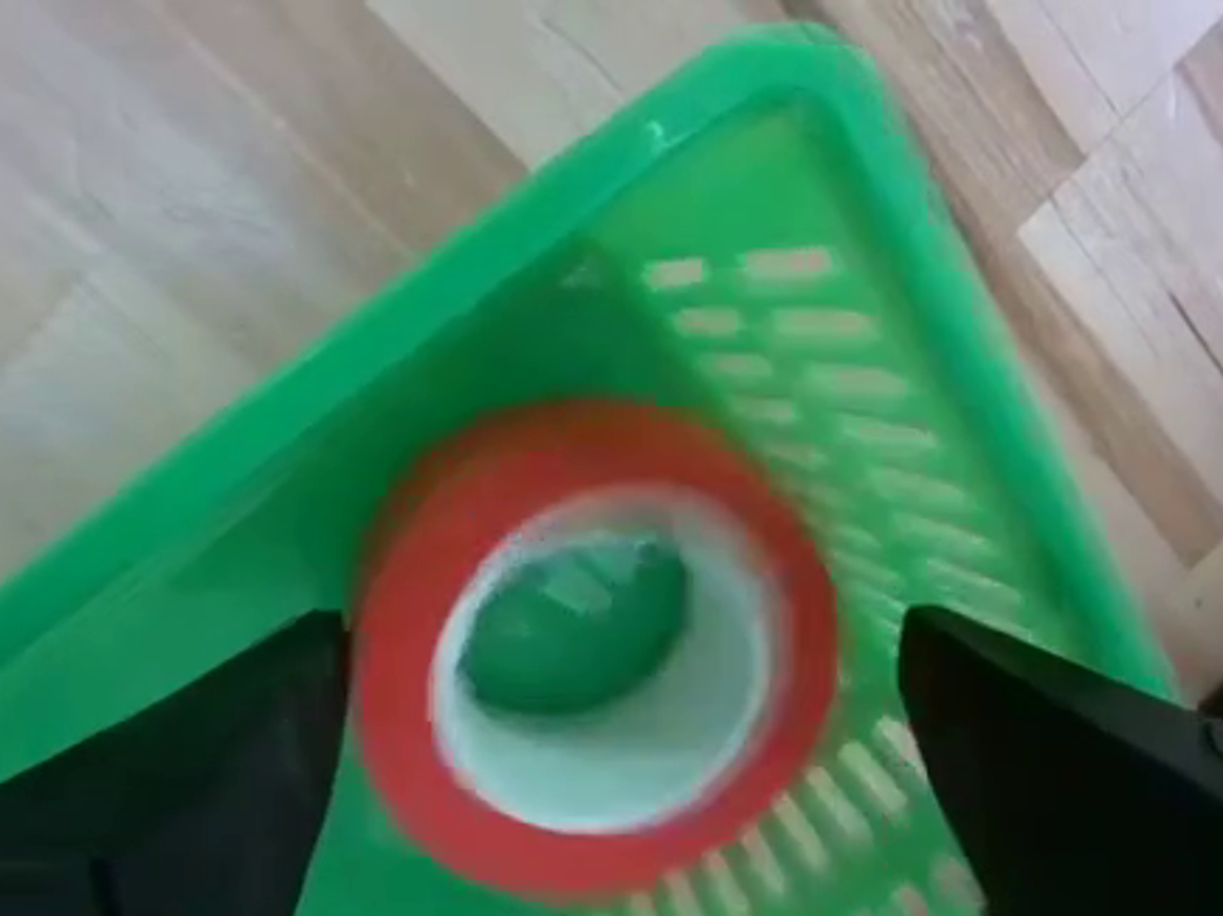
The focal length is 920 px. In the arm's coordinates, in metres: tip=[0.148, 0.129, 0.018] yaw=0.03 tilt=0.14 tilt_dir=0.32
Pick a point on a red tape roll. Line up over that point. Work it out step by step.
Red tape roll: at (596, 649)
Where the gripper would land: (610, 577)
Gap right in the image ≈ -0.002 m
Gap up in the image ≈ -0.012 m
Image right, in the arm's axes = (cos(yaw), sin(yaw)) = (cos(0.03), sin(0.03)) = (1.000, 0.030)
Image up, in the arm's axes = (-sin(yaw), cos(yaw)) = (-0.030, 1.000)
Move = gap right * image right + gap up * image up = -0.002 * (1.000, 0.030) + (-0.012) * (-0.030, 1.000) = (-0.002, -0.012) m
Goal = tip + move = (0.148, 0.129) + (-0.002, -0.012) = (0.146, 0.117) m
Distance to move = sqrt((-0.002)^2 + (-0.012)^2) = 0.012 m
Lined up to begin with (within 0.02 m)? 0.012 < 0.02, so yes
